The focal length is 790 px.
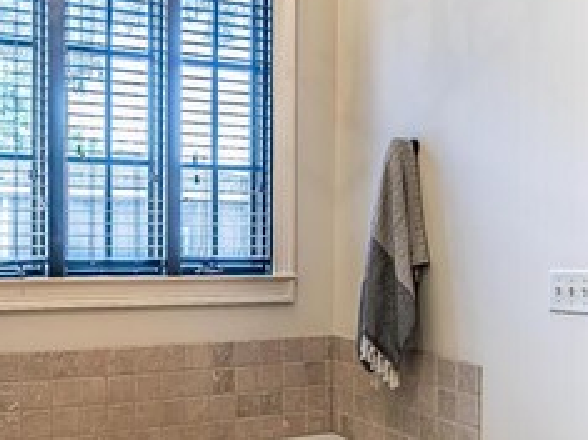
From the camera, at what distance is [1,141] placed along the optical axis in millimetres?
2784

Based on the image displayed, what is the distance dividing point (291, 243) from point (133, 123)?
0.82 m

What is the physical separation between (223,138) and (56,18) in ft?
2.63

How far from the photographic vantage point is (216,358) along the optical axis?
3.12 meters

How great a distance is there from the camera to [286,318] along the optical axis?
3.31 m

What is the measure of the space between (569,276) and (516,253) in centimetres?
23

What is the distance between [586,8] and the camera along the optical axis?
2282 millimetres

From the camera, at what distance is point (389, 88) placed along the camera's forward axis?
10.2 feet

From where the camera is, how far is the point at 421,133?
2.94 meters

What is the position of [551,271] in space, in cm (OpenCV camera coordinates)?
(75, 15, 237)

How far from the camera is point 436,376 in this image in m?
2.81

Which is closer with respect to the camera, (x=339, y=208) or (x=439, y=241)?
(x=439, y=241)

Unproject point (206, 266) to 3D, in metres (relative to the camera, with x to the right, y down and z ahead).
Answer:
(-0.36, 0.19, 3.17)

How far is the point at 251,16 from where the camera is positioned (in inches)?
130

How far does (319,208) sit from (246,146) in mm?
416

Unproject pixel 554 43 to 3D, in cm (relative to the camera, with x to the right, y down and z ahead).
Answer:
(75, -51, 239)

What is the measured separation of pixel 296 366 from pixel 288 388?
0.33ft

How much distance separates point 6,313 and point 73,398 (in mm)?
401

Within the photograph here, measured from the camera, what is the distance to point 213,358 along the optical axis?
3.12 m
